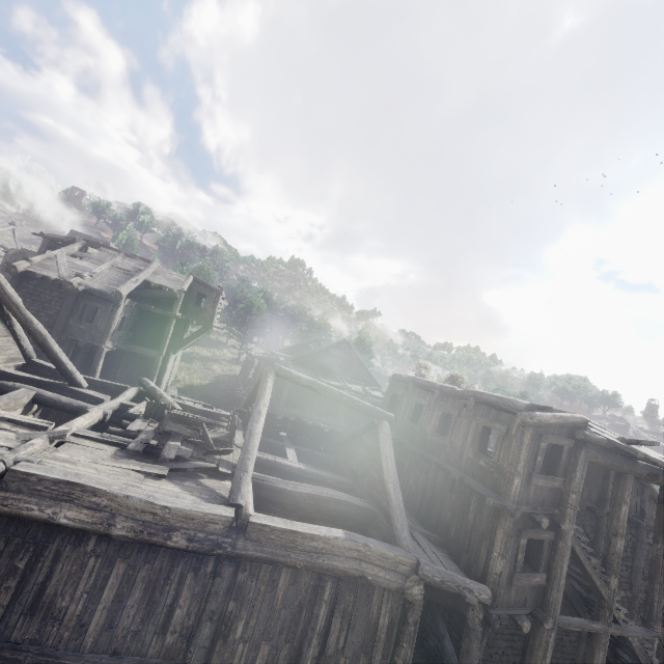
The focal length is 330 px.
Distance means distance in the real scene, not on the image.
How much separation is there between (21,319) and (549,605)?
18.6 m

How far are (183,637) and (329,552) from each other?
3.35m

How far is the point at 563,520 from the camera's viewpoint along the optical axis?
32.4 ft

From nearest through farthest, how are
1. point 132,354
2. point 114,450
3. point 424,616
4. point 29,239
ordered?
point 114,450
point 424,616
point 132,354
point 29,239

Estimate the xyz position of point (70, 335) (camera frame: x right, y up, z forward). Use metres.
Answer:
(-14.26, -0.20, 18.08)

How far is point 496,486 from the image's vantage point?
10188mm

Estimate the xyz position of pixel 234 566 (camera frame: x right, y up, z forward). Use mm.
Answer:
(-2105, -5098, 7203)

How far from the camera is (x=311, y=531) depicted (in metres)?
7.73

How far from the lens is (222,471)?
30.1ft

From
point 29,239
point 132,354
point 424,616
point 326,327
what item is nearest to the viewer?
point 424,616

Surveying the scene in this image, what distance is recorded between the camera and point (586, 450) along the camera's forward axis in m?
10.3

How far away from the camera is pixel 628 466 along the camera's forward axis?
10.7 m

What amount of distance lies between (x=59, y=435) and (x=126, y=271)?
15855mm

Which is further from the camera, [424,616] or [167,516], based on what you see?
[424,616]

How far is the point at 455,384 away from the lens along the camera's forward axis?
29.3 meters

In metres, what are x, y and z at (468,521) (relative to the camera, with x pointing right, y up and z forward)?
(4.35, -6.04, 10.59)

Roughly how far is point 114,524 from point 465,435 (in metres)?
10.6

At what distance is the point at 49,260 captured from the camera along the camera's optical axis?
18.7 m

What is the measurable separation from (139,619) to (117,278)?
724 inches

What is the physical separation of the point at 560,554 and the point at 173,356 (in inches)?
964

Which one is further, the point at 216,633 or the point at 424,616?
the point at 424,616

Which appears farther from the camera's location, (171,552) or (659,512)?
(659,512)

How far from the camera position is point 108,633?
257 inches
